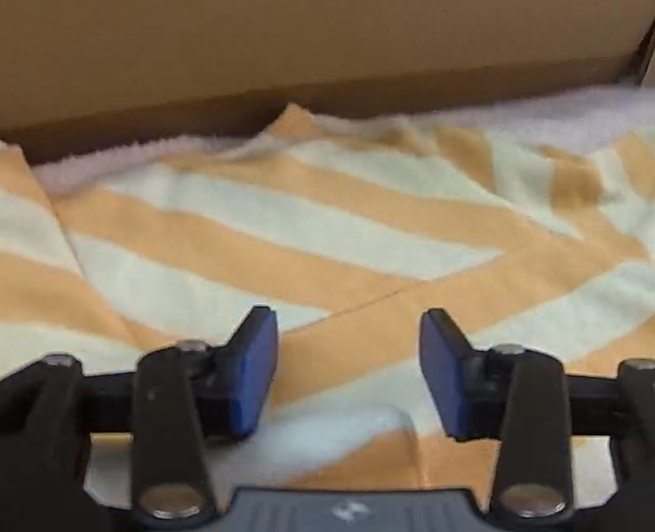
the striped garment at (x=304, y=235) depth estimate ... 8 inches
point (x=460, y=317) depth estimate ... 7 inches
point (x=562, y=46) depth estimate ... 12 inches
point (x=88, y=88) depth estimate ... 8 inches
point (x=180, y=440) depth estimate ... 3 inches
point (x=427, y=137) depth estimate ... 10 inches
